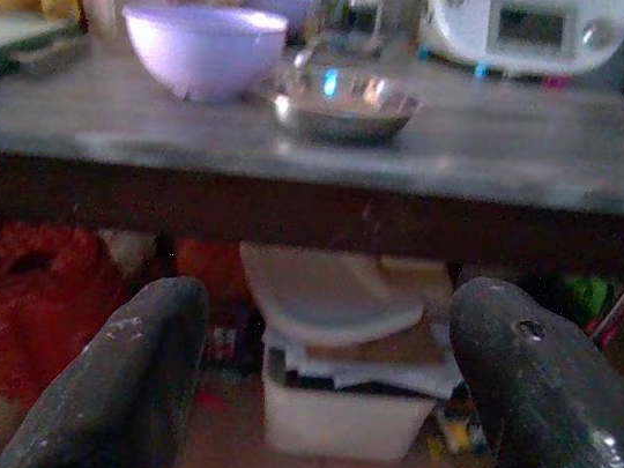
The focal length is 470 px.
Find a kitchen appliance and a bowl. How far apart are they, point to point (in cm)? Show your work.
Kitchen appliance: pixel (524, 37), depth ~ 62.6 cm
Bowl: pixel (208, 52), depth ~ 36.2 cm
Difference across the image ~ 39.9 cm
Depth difference = 62.6 - 36.2 = 26.4 cm
Straight-line distance = sqrt(difference across the image**2 + depth difference**2) = sqrt(39.9**2 + 26.4**2) = 47.8 cm
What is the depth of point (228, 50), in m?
0.363
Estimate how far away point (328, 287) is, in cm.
85.5
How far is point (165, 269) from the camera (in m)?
0.936
